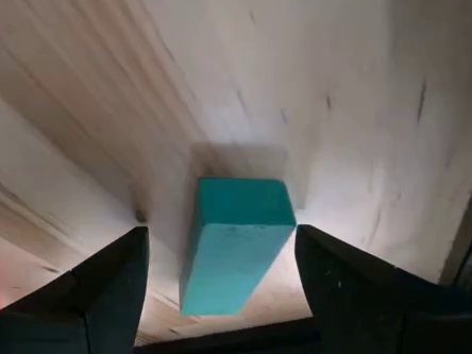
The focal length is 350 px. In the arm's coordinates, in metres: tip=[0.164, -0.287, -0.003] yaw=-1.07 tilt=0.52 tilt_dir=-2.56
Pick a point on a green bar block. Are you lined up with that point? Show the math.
Green bar block: pixel (235, 241)
Spot straight below the gripper: (226, 239)
Error right in the image ≈ 0.000 m
Error up in the image ≈ 0.015 m
Image right, in the arm's axes = (cos(yaw), sin(yaw)) = (cos(-1.07), sin(-1.07)) = (0.480, -0.877)
Image up, in the arm's axes = (-sin(yaw), cos(yaw)) = (0.877, 0.480)
Move = error right * image right + error up * image up = 0.000 * (0.480, -0.877) + 0.015 * (0.877, 0.480) = (0.013, 0.007) m
Goal = tip + move = (0.164, -0.287) + (0.013, 0.007) = (0.177, -0.280) m
Distance to move = sqrt(0.013^2 + 0.007^2) = 0.015 m
Lined up (within 0.02 m)? 0.015 < 0.02, so yes
